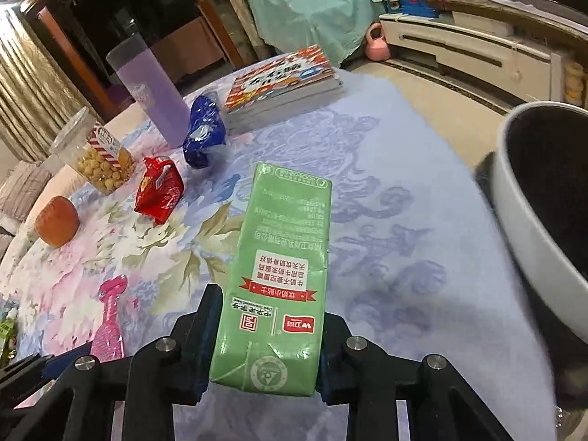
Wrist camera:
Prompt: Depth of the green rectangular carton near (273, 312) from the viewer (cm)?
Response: The depth is 7.5 centimetres.

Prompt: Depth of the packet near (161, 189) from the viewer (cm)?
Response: The depth is 28.3 centimetres.

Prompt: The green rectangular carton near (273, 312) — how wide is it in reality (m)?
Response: The green rectangular carton near (273, 312): about 0.029 metres.

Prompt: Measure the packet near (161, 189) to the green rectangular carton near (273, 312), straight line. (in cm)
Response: I get 24.2 centimetres.

